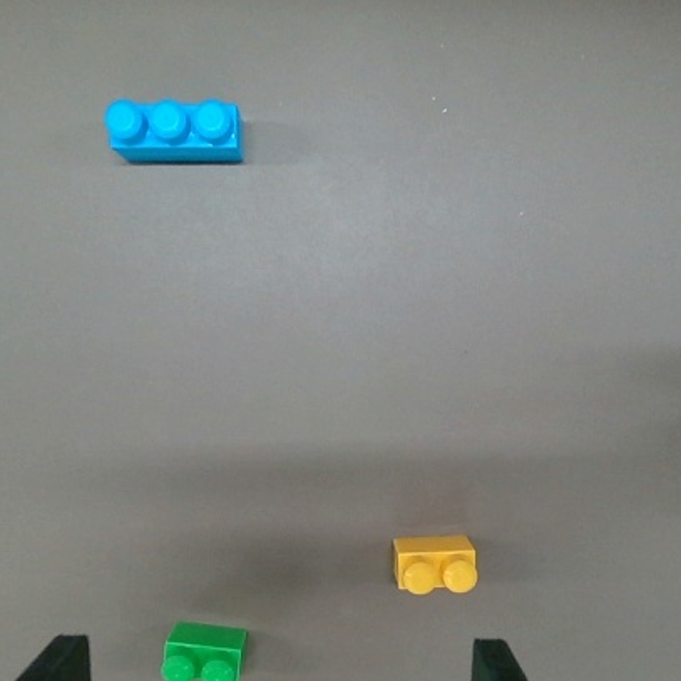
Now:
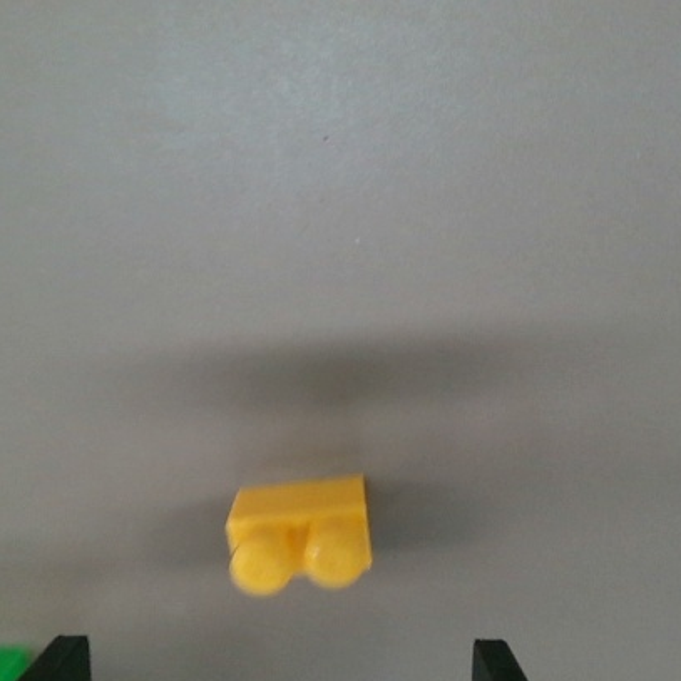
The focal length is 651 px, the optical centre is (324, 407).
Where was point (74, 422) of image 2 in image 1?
[305, 491]
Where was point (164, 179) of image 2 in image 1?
[378, 365]
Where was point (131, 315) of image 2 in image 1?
[348, 434]
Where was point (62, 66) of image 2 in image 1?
[334, 305]
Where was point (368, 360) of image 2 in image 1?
[476, 469]
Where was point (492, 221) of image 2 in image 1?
[548, 401]
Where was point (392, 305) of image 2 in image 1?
[492, 440]
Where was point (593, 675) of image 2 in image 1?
[594, 673]
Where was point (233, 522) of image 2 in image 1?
[400, 554]
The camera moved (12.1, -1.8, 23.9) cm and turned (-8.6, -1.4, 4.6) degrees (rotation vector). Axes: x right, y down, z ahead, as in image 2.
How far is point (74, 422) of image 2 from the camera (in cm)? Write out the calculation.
In image 1: (305, 491)
Lens distortion: small
With the camera's turn undone = (305, 491) rotated by (8.6, 1.4, -4.6) degrees = (324, 394)
Parallax in x = 324 − 74 = 250 px
Pixels from centre = 324 − 324 = 0 px
Depth = (focal length × move right − pixels from centre × move ahead) ÷ parallax = (651 × 12.1 − 0 × 23.9) ÷ 250 = (7877.1 − 0) ÷ 250 = 7877.1 ÷ 250 = 31.5 cm
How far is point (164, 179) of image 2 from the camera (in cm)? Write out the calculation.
In image 1: (378, 365)
Lens distortion: small
With the camera's turn undone = (378, 365) rotated by (8.6, 1.4, -4.6) degrees = (388, 260)
Parallax in x = 388 − 164 = 224 px
Pixels from centre = 388 − 324 = 64 px
Depth = (focal length × move right − pixels from centre × move ahead) ÷ parallax = (651 × 12.1 − 64 × 23.9) ÷ 224 = (7877.1 − 1529.6) ÷ 224 = 6347.5 ÷ 224 = 28.3 cm
